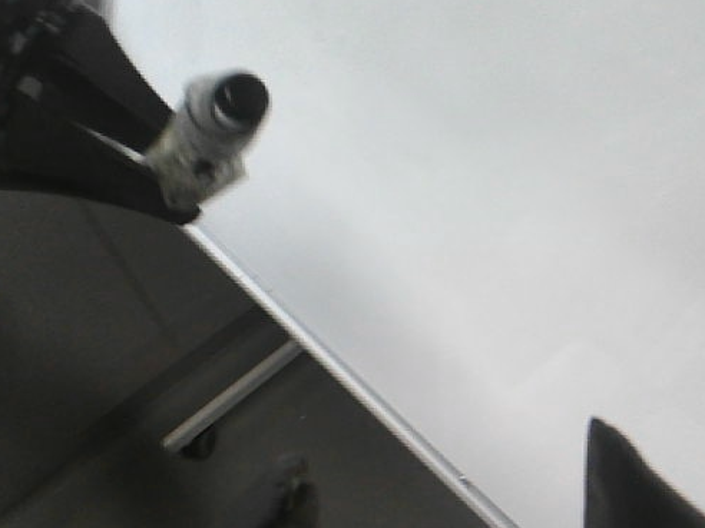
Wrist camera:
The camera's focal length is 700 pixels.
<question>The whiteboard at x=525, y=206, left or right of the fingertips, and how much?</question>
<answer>Close to 4.6 centimetres right.</answer>
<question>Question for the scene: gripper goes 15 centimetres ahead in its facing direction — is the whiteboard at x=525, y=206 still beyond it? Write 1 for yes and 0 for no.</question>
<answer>1</answer>
